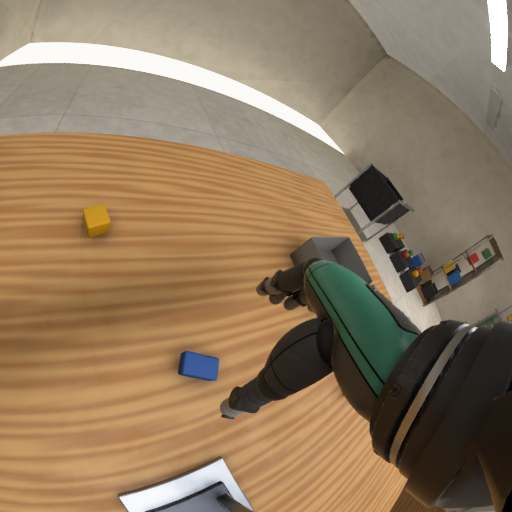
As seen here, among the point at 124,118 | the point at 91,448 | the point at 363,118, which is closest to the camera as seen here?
the point at 91,448

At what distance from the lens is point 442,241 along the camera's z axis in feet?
15.271

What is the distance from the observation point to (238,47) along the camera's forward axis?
151.88 inches

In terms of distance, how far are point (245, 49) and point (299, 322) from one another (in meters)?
6.424

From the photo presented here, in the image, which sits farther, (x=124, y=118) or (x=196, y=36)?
(x=196, y=36)

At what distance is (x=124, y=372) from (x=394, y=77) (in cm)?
891.7

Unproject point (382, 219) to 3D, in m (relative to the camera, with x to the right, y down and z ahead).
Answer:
(1.568, -0.452, 2.450)

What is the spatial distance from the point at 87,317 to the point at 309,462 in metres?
0.437

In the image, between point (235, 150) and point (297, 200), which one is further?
point (235, 150)

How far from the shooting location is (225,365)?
31.2 centimetres

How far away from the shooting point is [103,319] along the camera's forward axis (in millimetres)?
245

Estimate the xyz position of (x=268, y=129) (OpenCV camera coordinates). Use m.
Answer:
(0.225, -2.279, 3.595)

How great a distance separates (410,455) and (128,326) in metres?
0.318

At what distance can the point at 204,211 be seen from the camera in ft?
1.489

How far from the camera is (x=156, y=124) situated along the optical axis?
1916mm

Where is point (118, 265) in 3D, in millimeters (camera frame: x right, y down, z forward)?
(-208, 14, 295)

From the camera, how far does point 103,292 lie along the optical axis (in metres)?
0.262

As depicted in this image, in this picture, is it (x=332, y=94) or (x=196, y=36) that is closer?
(x=196, y=36)

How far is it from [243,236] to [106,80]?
333.1cm

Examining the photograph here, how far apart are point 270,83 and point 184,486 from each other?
734.6cm

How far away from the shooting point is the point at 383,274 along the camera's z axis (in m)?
3.153

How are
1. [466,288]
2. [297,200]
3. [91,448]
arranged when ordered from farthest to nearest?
[466,288], [297,200], [91,448]

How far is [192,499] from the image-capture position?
15.3 centimetres
